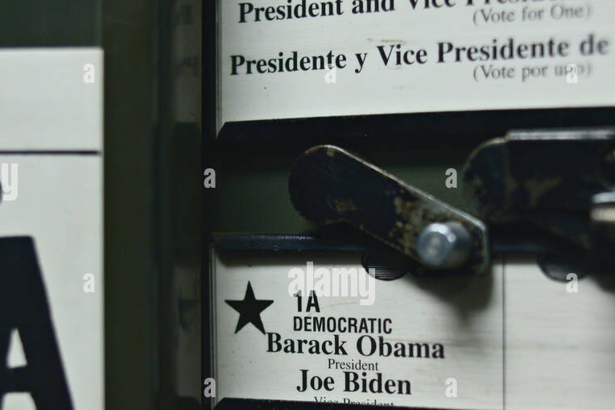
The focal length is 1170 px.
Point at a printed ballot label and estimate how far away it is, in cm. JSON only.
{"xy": [356, 335], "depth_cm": 17.7}
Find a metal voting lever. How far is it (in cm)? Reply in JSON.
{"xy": [386, 210], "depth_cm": 17.1}
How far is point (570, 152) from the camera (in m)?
0.163
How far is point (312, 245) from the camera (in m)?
0.177
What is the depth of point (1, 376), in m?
0.170
